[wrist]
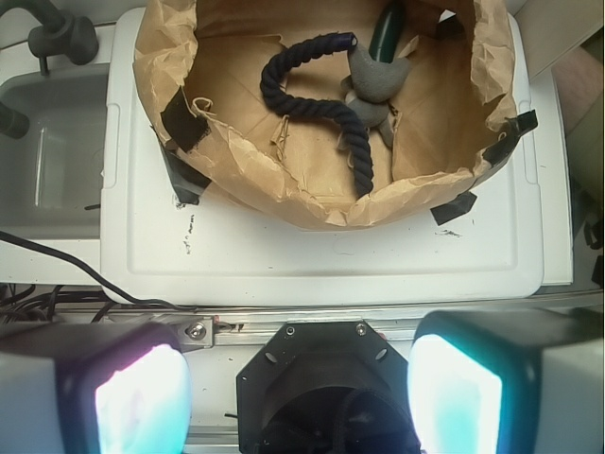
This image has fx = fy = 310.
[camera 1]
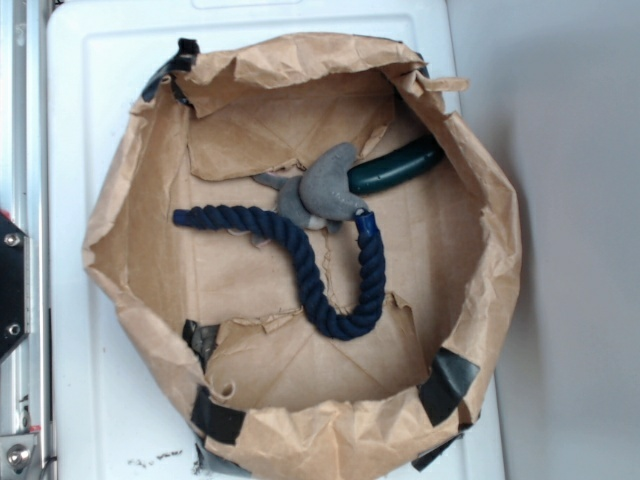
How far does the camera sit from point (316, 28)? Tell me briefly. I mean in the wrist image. About 11.5 inches from the camera.
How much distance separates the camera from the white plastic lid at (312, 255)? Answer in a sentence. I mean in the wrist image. That's 11.0 inches.
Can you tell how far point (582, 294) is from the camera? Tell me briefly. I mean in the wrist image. Depth: 10.8 inches.
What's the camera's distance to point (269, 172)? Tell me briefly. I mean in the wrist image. Looks like 6.6 inches.
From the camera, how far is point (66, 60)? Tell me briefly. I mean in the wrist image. Approximately 12.1 inches.
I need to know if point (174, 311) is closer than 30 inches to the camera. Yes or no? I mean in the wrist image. Yes.
